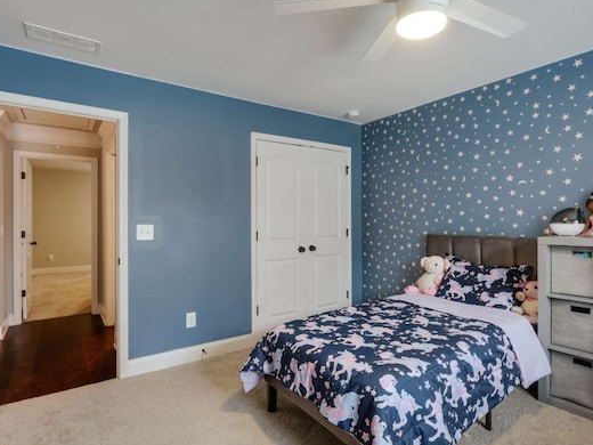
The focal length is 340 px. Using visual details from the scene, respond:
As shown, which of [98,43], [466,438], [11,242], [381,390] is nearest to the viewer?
[381,390]

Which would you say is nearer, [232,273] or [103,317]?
[232,273]

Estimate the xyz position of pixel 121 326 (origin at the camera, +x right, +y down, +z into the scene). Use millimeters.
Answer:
(-1388, 830, 2733)

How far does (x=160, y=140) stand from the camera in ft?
9.59

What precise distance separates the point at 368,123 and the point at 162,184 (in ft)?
8.15

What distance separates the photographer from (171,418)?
2144mm

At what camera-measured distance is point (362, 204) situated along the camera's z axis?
4.23 meters

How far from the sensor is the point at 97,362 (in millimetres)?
3056

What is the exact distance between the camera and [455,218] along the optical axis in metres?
3.22

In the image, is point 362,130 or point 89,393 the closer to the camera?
point 89,393

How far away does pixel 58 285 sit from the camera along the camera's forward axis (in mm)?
6455

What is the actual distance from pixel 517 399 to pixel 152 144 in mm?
3336

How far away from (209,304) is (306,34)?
7.59ft

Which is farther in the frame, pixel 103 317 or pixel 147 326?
pixel 103 317

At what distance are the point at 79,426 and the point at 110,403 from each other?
10.8 inches

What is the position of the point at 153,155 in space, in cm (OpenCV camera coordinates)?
(-119, -55, 289)

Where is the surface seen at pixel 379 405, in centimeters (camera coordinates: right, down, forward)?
(33, 74, 136)

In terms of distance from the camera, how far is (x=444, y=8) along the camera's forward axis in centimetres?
143

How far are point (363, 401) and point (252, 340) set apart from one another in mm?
2101

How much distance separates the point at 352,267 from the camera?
415 centimetres

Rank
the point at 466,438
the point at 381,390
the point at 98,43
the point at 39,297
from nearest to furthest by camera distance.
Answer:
the point at 381,390, the point at 466,438, the point at 98,43, the point at 39,297

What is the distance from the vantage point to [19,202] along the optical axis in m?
4.10

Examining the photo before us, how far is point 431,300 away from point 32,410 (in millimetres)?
2906
